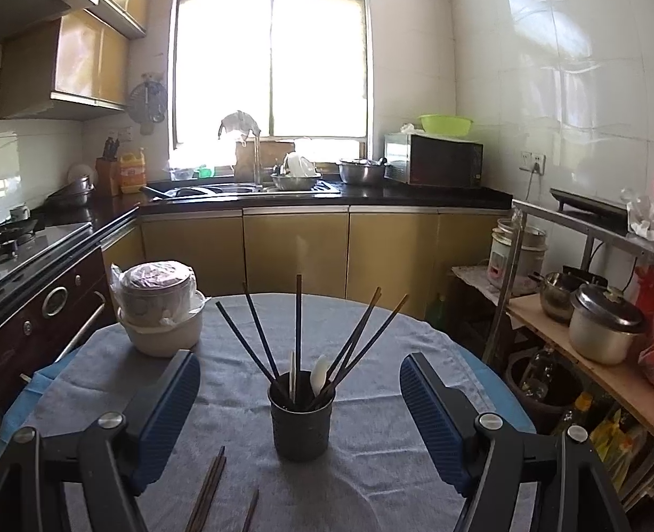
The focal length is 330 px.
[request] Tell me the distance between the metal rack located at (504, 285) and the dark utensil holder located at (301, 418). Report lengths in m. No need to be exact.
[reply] It's about 0.77 m.
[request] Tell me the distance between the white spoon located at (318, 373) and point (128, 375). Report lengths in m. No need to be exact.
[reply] It's about 0.37 m.
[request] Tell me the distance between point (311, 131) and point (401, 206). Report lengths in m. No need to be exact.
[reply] It's about 0.78 m.
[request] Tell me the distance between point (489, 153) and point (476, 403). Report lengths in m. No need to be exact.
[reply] It's about 1.51 m.
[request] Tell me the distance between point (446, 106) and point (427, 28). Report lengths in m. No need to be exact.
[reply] It's about 0.53 m.
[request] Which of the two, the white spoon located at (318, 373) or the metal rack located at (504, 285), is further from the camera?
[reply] The metal rack, by depth.
